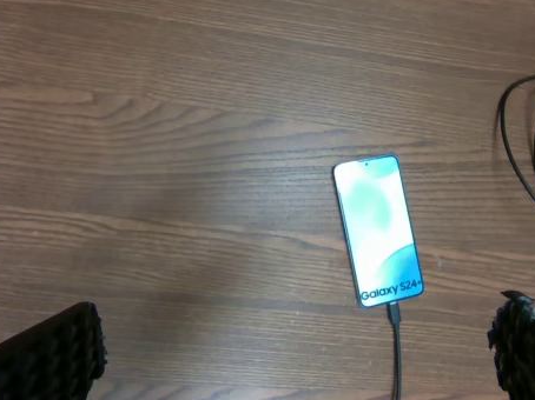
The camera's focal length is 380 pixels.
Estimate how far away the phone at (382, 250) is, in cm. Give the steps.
Real size ~ 15.7 cm
Edges: (364, 159), (393, 301)
Size in the image = sqrt((393 - 364)**2 + (301 - 159)**2) = 145 px
Distance from the camera = focal length * real size / size in the image = 380 * 15.7 / 145 = 41.1 cm
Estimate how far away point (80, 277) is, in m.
0.373
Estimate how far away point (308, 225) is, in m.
0.413
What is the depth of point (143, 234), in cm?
38.5
